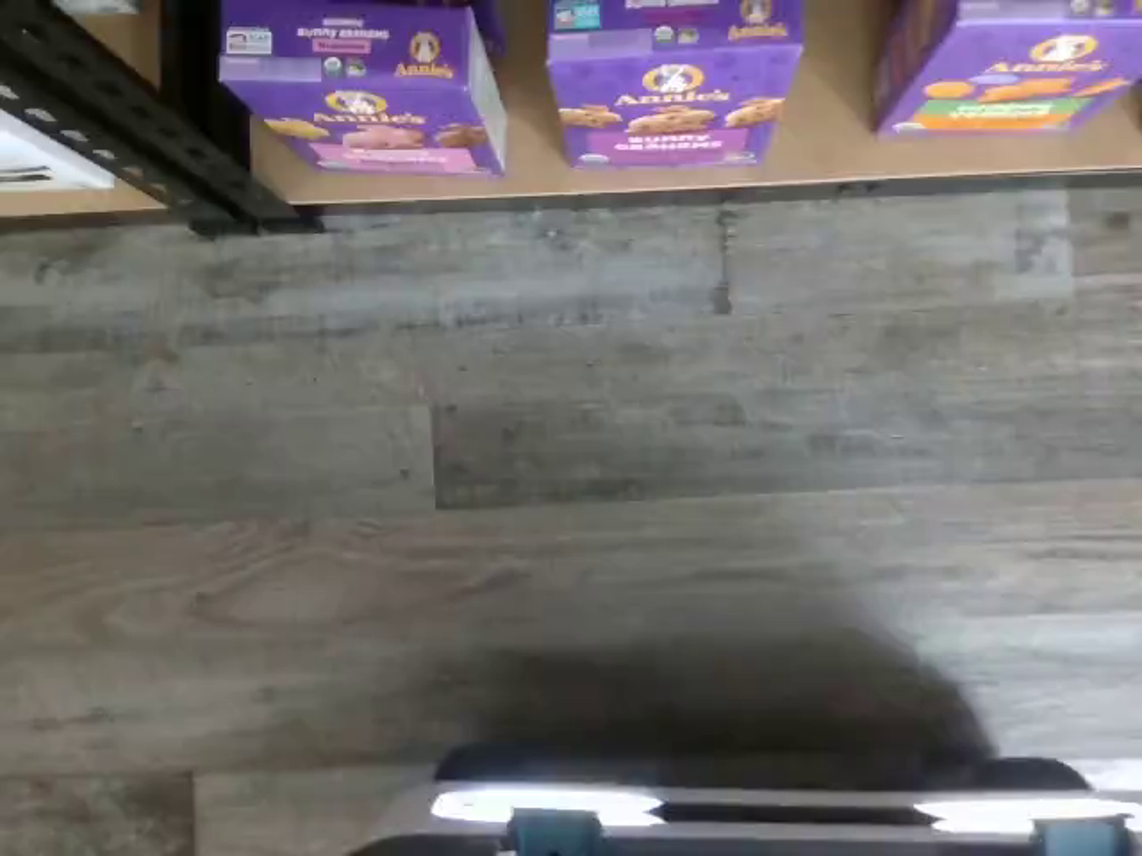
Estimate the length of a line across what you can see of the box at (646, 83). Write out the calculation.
Physical size: about 13.9 cm
Edges: (552, 83), (791, 83)
Size in the image = 791 - 552 = 239 px
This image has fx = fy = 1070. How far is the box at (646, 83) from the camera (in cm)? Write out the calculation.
Distance = focal length * physical size / size in the image = 1070 * 13.9 / 239 = 62.2 cm
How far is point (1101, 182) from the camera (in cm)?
83.7
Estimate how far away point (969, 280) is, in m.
0.838
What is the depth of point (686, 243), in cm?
85.1
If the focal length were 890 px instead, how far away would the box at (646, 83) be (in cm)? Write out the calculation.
Distance = focal length * physical size / size in the image = 890 * 13.9 / 239 = 51.8 cm
